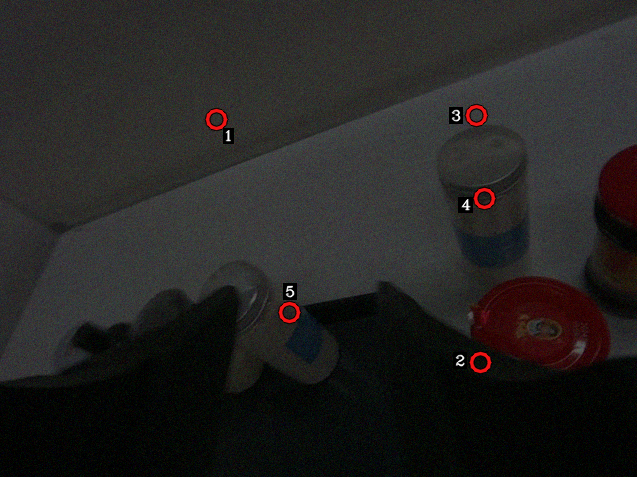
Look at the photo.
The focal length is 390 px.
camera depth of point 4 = 26.4 centimeters
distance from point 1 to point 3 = 39.2 centimeters
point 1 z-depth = 63.1 centimeters
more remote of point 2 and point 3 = Point 3
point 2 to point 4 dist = 21.3 centimeters
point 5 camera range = 31.8 centimeters
